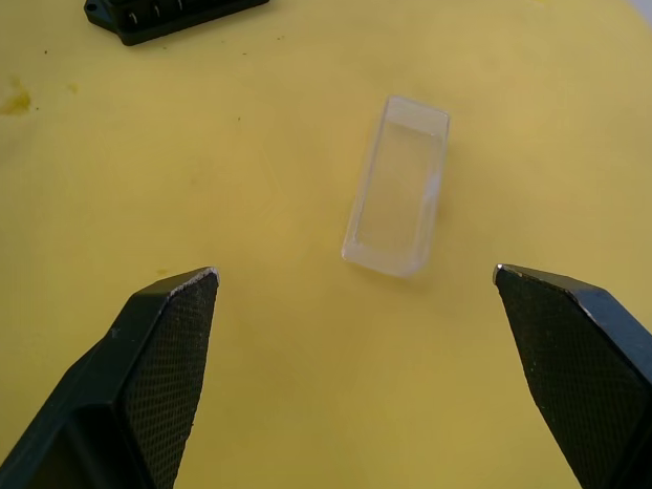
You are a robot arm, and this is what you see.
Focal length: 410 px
Can you tell how far the point at [210, 315] is from the camera?
=> 10.1 cm or so.
how far is the point at [558, 363] from the point at [123, 315] in real life
=> I'd say 8.1 cm.
distance from camera to the point at [123, 315]?
=> The depth is 7.0 cm.
Give an estimate of the distance between the point at [535, 276] and the point at [88, 18].
=> That's roughly 26.0 cm.
Can you tell me which is farther away, the point at [525, 328] or the point at [88, 18]?
=> The point at [88, 18] is further away.
What distance separates the point at [558, 363] from the camera?
=> Maybe 7.7 cm.
